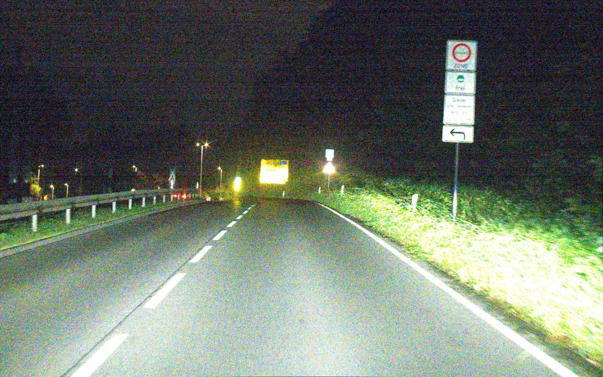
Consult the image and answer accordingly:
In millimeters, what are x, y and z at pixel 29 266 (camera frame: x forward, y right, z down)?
(17499, -4400, 1329)

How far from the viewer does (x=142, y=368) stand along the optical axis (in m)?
8.36

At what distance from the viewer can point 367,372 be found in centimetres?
824

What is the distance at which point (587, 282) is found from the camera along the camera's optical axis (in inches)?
357

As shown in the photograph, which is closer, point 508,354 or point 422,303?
point 508,354

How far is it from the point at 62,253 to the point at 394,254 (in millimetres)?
6257

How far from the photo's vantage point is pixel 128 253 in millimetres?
20264

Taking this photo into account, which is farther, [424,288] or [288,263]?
[288,263]

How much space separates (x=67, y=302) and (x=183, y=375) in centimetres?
508

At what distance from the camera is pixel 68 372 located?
809 cm

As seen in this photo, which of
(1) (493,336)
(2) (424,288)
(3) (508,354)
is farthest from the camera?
(2) (424,288)

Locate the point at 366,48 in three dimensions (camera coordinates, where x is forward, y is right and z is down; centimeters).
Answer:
(6528, 410, -818)

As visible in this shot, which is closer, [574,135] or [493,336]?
[493,336]

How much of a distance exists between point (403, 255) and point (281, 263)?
2645 mm

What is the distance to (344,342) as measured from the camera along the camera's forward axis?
383 inches

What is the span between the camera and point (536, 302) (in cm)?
1136

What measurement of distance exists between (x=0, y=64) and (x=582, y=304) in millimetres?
74685

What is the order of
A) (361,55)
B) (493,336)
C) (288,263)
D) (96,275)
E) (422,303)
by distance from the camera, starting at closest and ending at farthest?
1. (493,336)
2. (422,303)
3. (96,275)
4. (288,263)
5. (361,55)

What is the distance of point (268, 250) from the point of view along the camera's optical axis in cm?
2073

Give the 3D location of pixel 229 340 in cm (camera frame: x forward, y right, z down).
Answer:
(975, -64, 140)

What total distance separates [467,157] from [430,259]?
896 cm

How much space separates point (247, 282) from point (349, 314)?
364cm

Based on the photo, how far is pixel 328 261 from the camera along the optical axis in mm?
18271
